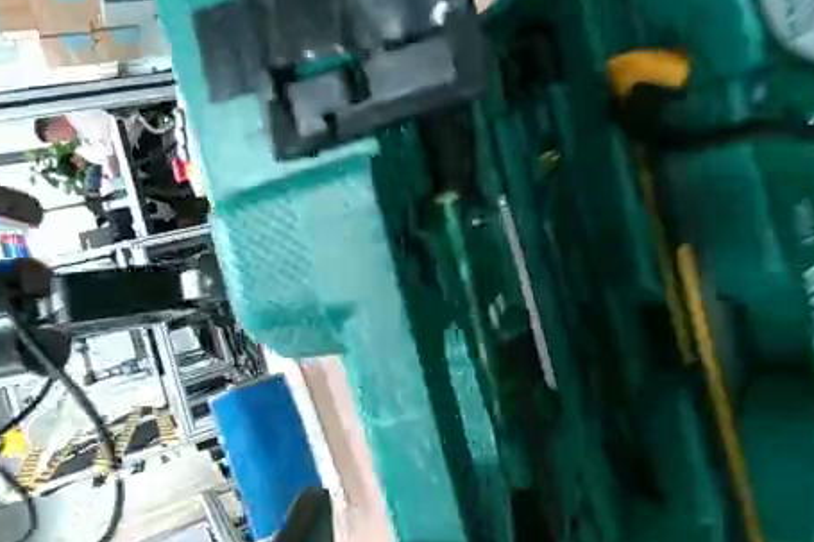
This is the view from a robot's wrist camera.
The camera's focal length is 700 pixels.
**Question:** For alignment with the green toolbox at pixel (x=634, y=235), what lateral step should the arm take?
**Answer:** Roughly 0.078 meters right for the green toolbox.

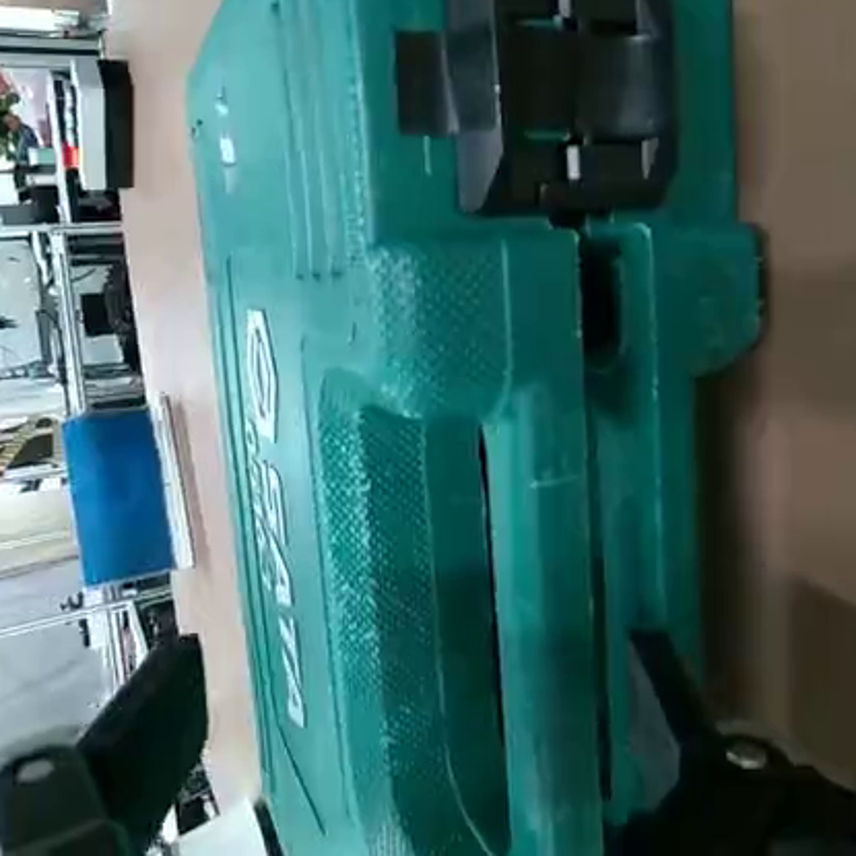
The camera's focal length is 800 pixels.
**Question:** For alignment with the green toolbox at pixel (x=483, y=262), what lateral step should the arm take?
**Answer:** Roughly 0.012 meters right for the green toolbox.

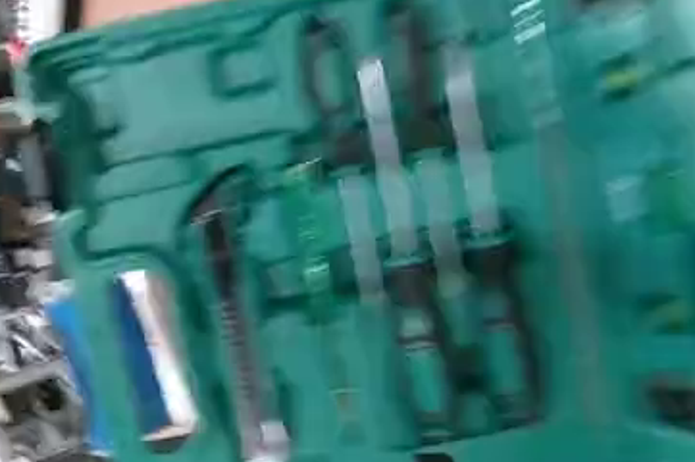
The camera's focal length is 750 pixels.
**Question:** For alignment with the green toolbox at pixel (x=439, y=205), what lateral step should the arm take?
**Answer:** Roughly 0.098 meters right for the green toolbox.

